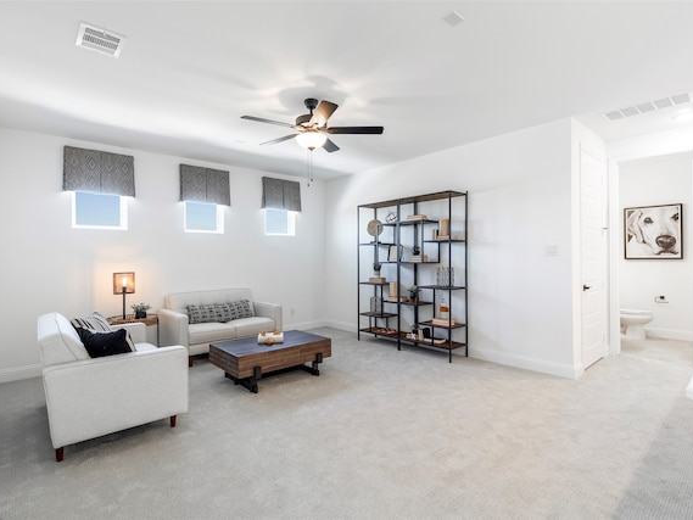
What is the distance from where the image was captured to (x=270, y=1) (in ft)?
7.23

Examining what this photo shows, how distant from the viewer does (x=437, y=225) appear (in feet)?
17.9

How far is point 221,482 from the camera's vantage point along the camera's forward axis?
7.35ft

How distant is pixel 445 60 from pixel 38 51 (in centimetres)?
285

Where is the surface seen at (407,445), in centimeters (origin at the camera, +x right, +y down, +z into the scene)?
(41, 125, 268)

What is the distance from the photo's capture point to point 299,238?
686 cm

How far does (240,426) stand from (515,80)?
349 cm

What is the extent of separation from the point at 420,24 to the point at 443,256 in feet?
10.9

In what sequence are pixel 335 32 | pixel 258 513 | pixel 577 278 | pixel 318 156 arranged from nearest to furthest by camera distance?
1. pixel 258 513
2. pixel 335 32
3. pixel 577 278
4. pixel 318 156

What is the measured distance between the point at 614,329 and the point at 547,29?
403 cm

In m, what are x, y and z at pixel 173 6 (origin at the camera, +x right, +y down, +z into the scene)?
(-0.99, -1.45, 2.24)

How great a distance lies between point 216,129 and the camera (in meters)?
4.36

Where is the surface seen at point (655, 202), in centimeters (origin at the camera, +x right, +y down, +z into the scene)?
(464, -86, 606)

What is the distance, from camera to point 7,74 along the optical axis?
9.90 feet

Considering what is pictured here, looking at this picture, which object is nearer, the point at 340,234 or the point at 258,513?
the point at 258,513

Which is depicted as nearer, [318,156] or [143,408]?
[143,408]

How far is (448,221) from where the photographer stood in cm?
502

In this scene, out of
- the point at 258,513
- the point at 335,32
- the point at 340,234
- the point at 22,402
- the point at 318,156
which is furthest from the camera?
the point at 340,234

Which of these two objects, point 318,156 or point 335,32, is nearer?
point 335,32

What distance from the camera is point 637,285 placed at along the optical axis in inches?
247

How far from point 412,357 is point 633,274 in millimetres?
4043

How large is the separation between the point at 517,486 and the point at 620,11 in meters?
2.78

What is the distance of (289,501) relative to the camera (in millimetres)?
2081
